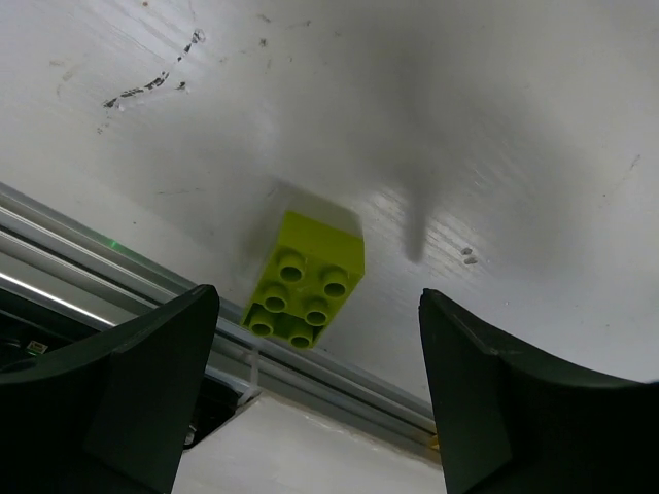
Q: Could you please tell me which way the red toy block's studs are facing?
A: The toy block is actually yellow-green rather than red, and its studs are facing the camera.
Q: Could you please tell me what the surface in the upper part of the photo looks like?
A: It is a pale, whitish-grey flat surface with some dark scuffs and specks on it.
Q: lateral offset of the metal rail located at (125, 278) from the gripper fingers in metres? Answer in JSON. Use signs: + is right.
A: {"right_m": -0.083}
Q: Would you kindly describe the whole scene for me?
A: The view looks down between two dark gripper fingers at a pale, scuffed surface. A toy building block rests near the surface's edge, where a metallic strip runs diagonally across the lower left. Beyond the strip there is a dark area and a whitish panel at the bottom.
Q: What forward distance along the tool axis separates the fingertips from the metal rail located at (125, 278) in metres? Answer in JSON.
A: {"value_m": 0.019}
